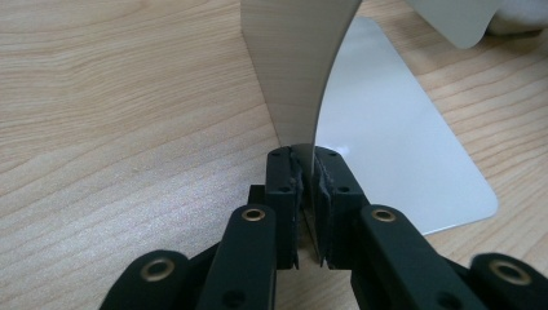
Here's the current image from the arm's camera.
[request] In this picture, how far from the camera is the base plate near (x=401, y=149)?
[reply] 5.2 in.
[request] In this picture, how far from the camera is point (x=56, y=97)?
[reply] 5.0 in.
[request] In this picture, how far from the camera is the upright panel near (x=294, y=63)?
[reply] 3.3 in.
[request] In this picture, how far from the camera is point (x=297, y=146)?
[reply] 3.6 in.
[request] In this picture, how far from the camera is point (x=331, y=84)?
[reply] 5.9 in.
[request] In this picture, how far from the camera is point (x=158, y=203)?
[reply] 4.2 in.
